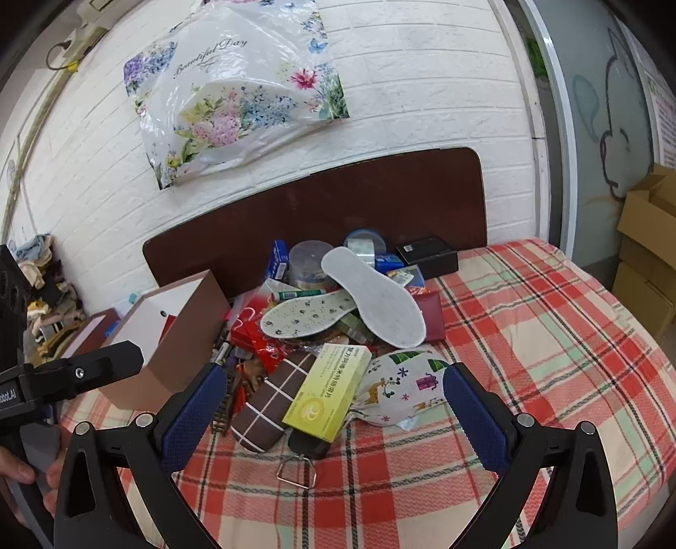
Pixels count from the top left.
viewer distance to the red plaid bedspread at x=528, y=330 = 30.8 centimeters.
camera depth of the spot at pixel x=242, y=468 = 25.3 centimeters.
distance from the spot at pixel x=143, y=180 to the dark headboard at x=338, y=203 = 49.9 centimeters.
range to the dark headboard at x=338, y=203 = 51.0 centimeters.
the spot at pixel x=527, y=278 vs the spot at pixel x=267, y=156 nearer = The spot at pixel x=527, y=278.
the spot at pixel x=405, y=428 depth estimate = 26.1 centimeters.
